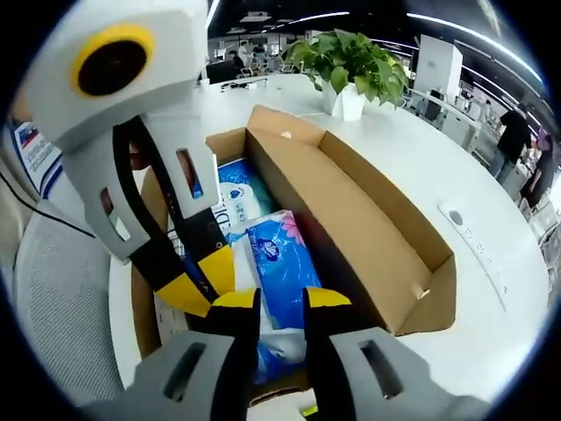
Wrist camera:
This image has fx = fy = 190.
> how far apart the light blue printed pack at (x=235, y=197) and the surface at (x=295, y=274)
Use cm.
Straight line: 14.0 centimetres.
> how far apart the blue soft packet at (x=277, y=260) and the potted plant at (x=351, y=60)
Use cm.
Straight line: 51.2 centimetres.
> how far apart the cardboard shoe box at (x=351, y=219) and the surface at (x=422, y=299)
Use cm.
Straight line: 10.2 centimetres.
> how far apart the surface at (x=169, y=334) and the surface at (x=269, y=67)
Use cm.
Straight line: 649.5 centimetres.
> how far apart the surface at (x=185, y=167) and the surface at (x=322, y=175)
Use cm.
Straight line: 17.0 centimetres.
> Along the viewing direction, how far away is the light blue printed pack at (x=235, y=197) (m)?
About 0.234 metres.
